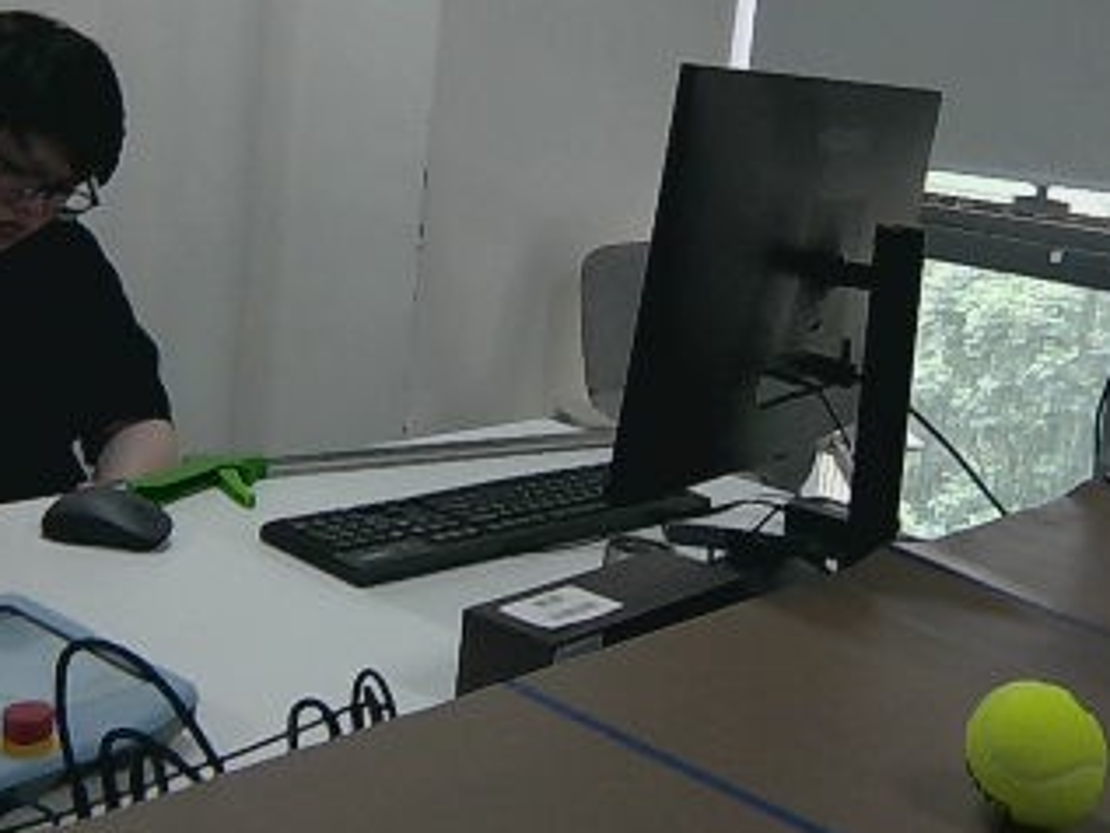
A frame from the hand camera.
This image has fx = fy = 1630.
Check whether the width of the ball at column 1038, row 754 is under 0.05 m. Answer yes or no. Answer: no
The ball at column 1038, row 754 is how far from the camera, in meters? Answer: 0.771 m
